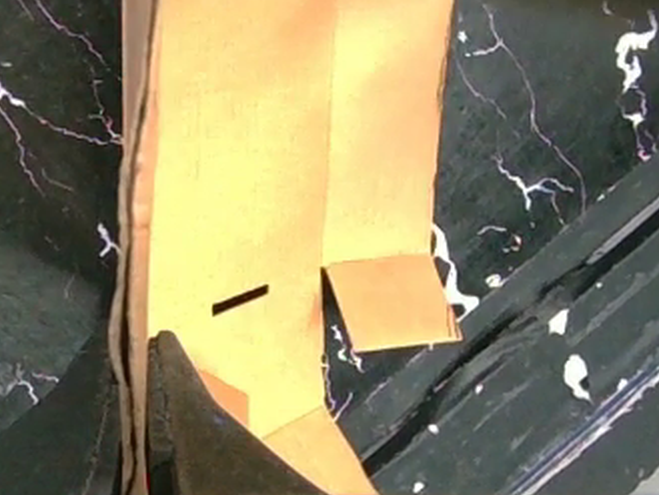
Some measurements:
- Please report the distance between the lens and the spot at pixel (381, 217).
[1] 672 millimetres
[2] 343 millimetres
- [2]
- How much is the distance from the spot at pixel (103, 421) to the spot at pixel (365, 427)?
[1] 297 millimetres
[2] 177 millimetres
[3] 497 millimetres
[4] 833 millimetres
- [1]
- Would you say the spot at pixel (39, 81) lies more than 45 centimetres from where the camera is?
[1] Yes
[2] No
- [2]
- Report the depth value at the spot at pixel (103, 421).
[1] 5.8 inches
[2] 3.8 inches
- [2]
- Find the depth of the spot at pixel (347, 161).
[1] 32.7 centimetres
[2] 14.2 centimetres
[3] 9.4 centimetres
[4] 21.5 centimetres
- [1]
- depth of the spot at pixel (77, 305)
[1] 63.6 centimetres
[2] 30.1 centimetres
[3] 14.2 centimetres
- [2]
